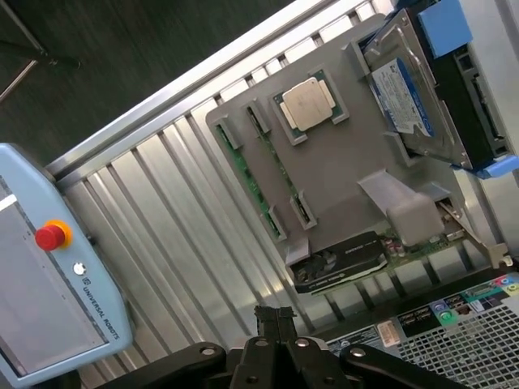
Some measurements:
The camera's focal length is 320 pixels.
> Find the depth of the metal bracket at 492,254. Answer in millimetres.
Close to 229 mm.
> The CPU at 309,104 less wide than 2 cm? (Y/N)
N
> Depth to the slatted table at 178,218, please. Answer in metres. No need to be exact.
Somewhere near 0.39 m.
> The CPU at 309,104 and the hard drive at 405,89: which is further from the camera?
That's the CPU.
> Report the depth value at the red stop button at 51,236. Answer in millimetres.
The depth is 362 mm.
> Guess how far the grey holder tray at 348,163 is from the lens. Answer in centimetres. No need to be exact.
The grey holder tray at 348,163 sits about 34 cm away.
